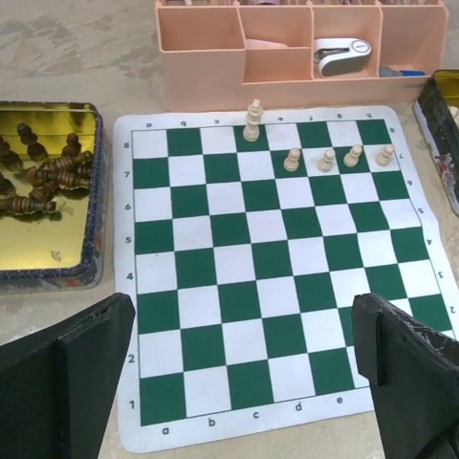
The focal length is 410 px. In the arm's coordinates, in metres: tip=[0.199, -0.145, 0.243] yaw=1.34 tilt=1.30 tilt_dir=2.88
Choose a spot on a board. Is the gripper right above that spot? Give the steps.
Board: pixel (252, 243)
Spot straight below the gripper: (228, 381)
Error right in the picture ≈ 0.018 m
Error up in the picture ≈ 0.130 m
Picture right, in the arm's axes = (cos(yaw), sin(yaw)) = (cos(1.34), sin(1.34)) = (0.229, 0.973)
Picture up, in the arm's axes = (-sin(yaw), cos(yaw)) = (-0.973, 0.229)
Move = error right · picture right + error up · picture up = 0.018 · (0.229, 0.973) + 0.130 · (-0.973, 0.229) = (-0.122, 0.047) m
Target = tip + move = (0.199, -0.145) + (-0.122, 0.047) = (0.077, -0.098) m
Distance to move = √((-0.122)² + 0.047²) = 0.131 m
Lined up (within 0.02 m)? 0.131 ≥ 0.02, so no
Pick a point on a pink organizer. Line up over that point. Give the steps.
Pink organizer: pixel (222, 74)
Spot straight below the gripper: (228, 381)
Error right in the picture ≈ -0.022 m
Error up in the picture ≈ 0.293 m
Picture right, in the arm's axes = (cos(yaw), sin(yaw)) = (cos(1.34), sin(1.34)) = (0.229, 0.973)
Picture up, in the arm's axes = (-sin(yaw), cos(yaw)) = (-0.973, 0.229)
Move = error right · picture right + error up · picture up = -0.022 · (0.229, 0.973) + 0.293 · (-0.973, 0.229) = (-0.290, 0.046) m
Target = tip + move = (0.199, -0.145) + (-0.290, 0.046) = (-0.091, -0.099) m
Distance to move = √((-0.290)² + 0.046²) = 0.294 m
Lined up already (within 0.02 m)? 0.294 ≥ 0.02, so no
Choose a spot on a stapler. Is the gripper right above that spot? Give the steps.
Stapler: pixel (339, 53)
Spot straight below the gripper: (228, 381)
Error right in the picture ≈ 0.111 m
Error up in the picture ≈ 0.354 m
Picture right, in the arm's axes = (cos(yaw), sin(yaw)) = (cos(1.34), sin(1.34)) = (0.229, 0.973)
Picture up, in the arm's axes = (-sin(yaw), cos(yaw)) = (-0.973, 0.229)
Move = error right · picture right + error up · picture up = 0.111 · (0.229, 0.973) + 0.354 · (-0.973, 0.229) = (-0.319, 0.189) m
Target = tip + move = (0.199, -0.145) + (-0.319, 0.189) = (-0.120, 0.044) m
Distance to move = √((-0.319)² + 0.189²) = 0.371 m
Lined up (within 0.02 m)? 0.371 ≥ 0.02, so no
